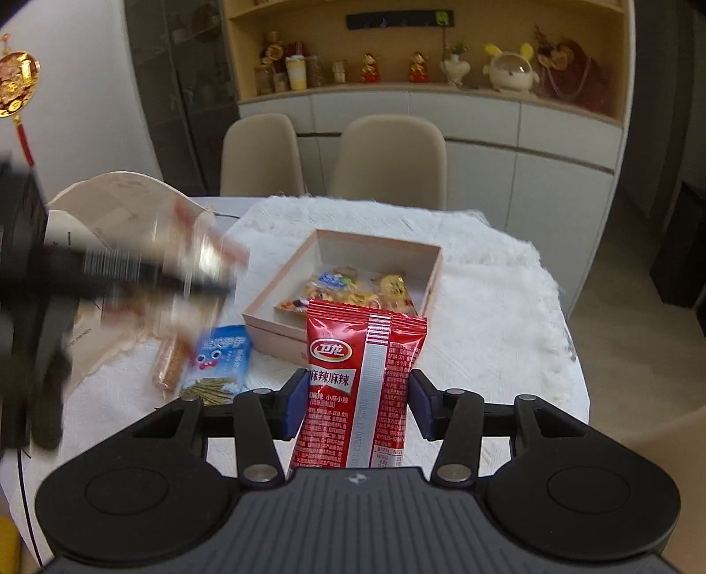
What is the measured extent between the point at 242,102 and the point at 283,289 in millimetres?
1310

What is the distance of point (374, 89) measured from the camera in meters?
1.071

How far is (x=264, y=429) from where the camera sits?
0.237 feet

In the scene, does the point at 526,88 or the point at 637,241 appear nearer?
the point at 526,88

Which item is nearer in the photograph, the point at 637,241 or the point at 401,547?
the point at 401,547

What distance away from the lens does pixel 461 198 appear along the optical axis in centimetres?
123.1

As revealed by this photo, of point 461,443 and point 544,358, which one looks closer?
point 461,443

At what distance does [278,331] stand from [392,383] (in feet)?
0.862

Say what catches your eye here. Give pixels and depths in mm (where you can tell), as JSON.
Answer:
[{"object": "clear-wrapped orange snack bar", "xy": [170, 364]}, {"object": "white textured cloth", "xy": [485, 318], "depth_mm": 417}]

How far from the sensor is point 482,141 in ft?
3.438

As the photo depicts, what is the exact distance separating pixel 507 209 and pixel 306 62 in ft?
3.575

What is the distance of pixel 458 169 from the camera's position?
115.6 centimetres

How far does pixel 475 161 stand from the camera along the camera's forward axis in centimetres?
111.0

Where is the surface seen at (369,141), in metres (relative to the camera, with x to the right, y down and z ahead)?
(0.037, -0.514, 0.980)

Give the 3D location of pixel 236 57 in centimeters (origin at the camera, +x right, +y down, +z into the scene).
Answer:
(-55.4, -109.8, 111.1)

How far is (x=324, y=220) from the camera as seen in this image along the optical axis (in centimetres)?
64.2

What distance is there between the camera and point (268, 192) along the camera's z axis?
1335mm

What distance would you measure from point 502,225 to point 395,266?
973 millimetres
